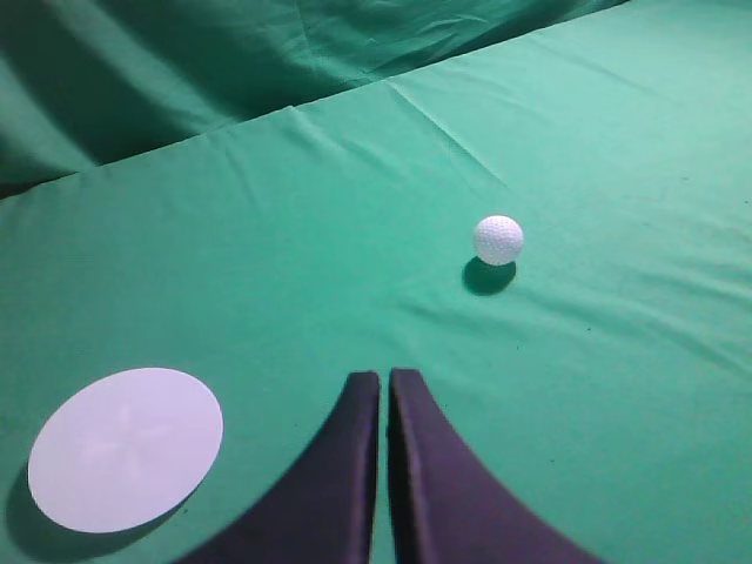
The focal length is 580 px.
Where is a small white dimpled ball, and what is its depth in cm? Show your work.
Location: (499, 240)
Endpoints: (474, 240), (523, 240)
Size in the image = 523 − 474 = 49 px
True size ≈ 3.8 cm
Distance = focal length × true size ÷ size in the image = 580 × 3.8 ÷ 49 = 45.0 cm
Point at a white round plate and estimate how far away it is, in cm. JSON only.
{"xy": [126, 449], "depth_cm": 37.8}
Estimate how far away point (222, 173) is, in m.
0.634
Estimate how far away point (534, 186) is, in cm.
54.9
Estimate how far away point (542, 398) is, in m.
0.375
